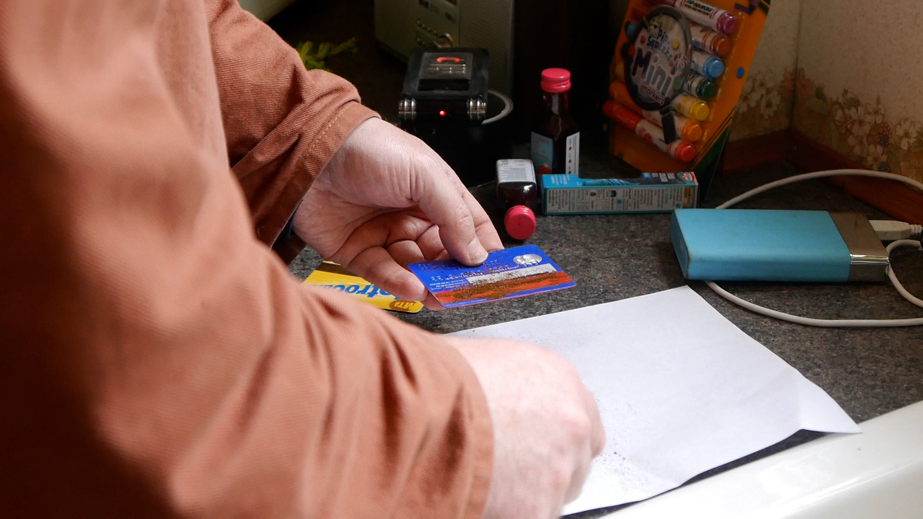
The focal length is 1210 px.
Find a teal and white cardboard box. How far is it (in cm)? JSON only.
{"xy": [619, 194], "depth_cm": 80.0}
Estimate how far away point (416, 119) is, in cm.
81.6
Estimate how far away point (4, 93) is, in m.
0.389
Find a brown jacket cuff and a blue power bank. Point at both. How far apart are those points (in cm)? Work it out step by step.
Brown jacket cuff: pixel (306, 178), depth ≈ 66.3 cm
Blue power bank: pixel (776, 246), depth ≈ 71.4 cm
Offset across the image ≈ 27.3 cm
Depth offset = 71.4 - 66.3 = 5.1 cm
Total distance = sqrt(offset across the image^2 + depth offset^2) = sqrt(27.3^2 + 5.1^2) = 27.8 cm
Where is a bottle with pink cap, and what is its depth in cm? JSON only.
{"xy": [555, 128], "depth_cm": 82.0}
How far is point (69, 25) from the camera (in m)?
0.399
